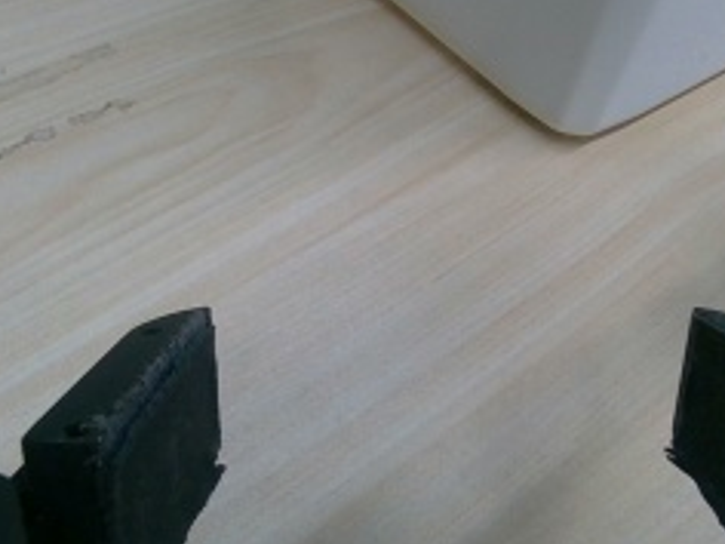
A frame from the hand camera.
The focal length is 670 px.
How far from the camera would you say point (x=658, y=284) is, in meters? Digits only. 0.171
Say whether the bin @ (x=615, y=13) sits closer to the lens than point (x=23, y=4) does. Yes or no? yes
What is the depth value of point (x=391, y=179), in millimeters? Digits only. 187
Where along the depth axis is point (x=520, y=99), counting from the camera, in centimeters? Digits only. 19.8
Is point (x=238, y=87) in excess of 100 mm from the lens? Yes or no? yes
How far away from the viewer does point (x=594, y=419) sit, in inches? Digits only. 5.8
